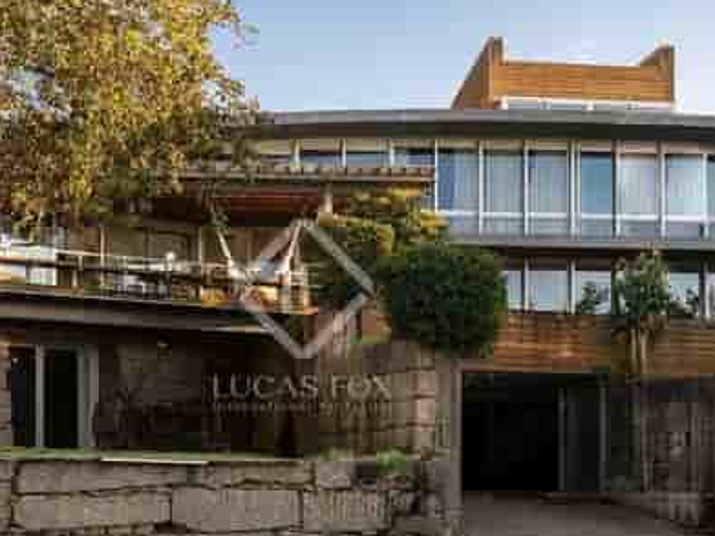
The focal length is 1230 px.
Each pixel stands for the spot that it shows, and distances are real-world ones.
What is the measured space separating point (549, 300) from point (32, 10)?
67.4 ft

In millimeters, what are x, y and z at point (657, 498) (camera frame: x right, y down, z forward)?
(4660, 3587, 19273)

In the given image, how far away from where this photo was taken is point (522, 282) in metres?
31.4

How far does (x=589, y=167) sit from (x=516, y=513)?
583 inches

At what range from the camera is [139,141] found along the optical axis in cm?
1425

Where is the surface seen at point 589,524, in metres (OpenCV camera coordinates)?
(3.42, 3.78, 18.22)

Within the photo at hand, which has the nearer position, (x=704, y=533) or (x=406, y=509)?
(x=406, y=509)

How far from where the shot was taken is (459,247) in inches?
627

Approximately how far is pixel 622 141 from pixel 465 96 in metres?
11.6

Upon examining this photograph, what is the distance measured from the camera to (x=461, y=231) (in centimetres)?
3032

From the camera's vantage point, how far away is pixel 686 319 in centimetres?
2028

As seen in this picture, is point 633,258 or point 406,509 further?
point 633,258

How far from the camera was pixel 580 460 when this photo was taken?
21987 millimetres

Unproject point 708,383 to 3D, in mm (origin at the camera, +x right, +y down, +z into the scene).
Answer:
(5210, 1717, 18507)

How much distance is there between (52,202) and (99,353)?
7387 millimetres

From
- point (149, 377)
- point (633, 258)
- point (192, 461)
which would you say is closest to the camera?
point (192, 461)

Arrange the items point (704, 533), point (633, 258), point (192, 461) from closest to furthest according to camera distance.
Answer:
point (192, 461) < point (704, 533) < point (633, 258)

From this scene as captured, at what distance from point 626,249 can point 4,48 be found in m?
20.5

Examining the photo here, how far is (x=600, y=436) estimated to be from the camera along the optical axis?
69.3 feet

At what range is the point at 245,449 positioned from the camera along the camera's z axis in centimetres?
2159

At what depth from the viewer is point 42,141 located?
13.8m

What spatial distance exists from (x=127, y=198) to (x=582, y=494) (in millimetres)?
10084

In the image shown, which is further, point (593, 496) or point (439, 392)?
point (593, 496)
